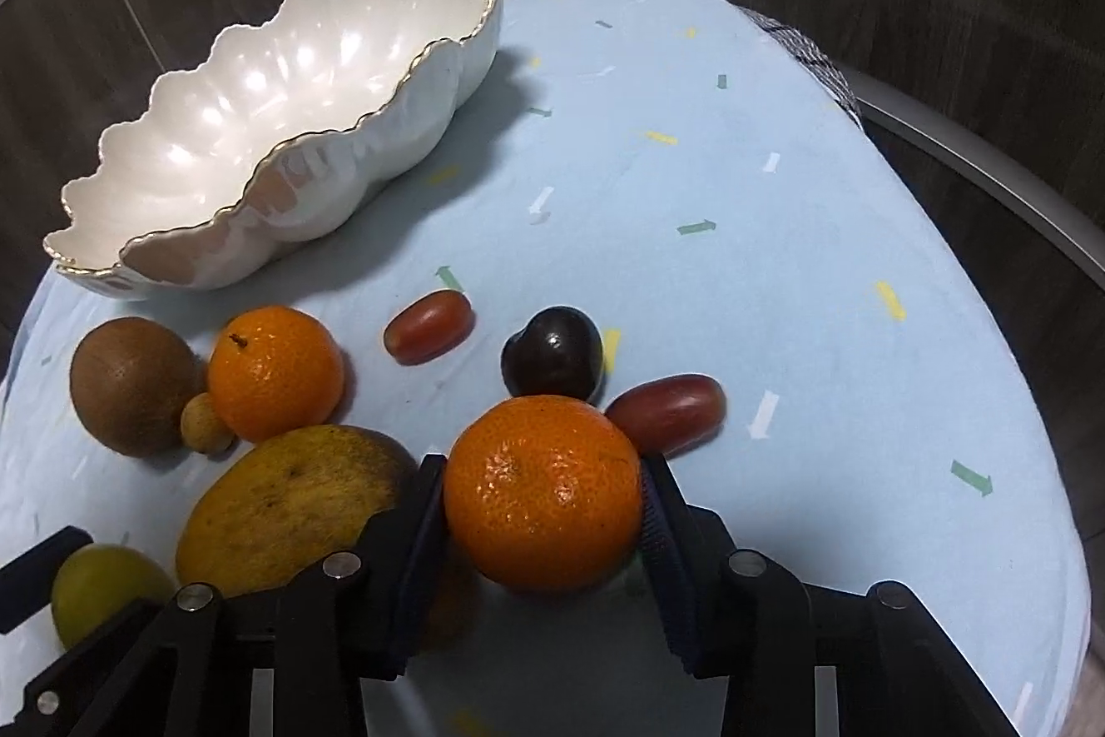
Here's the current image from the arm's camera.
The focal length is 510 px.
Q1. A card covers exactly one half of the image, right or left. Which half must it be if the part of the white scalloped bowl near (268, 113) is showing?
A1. right

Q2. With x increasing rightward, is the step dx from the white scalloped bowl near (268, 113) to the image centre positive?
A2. yes

